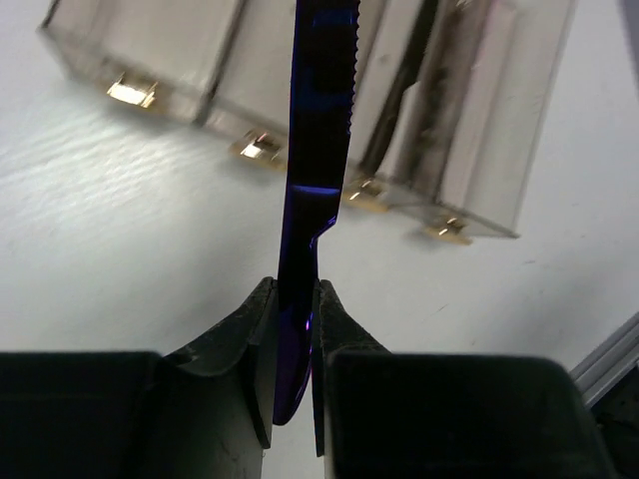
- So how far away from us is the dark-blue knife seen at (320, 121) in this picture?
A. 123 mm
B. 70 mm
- A
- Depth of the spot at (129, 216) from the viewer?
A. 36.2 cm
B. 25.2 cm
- B
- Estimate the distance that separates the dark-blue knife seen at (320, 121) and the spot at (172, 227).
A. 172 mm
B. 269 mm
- A
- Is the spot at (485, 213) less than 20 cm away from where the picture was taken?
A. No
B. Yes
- A
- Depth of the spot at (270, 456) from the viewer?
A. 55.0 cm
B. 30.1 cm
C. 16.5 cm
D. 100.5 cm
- B
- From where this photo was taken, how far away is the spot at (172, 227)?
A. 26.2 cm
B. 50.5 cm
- A
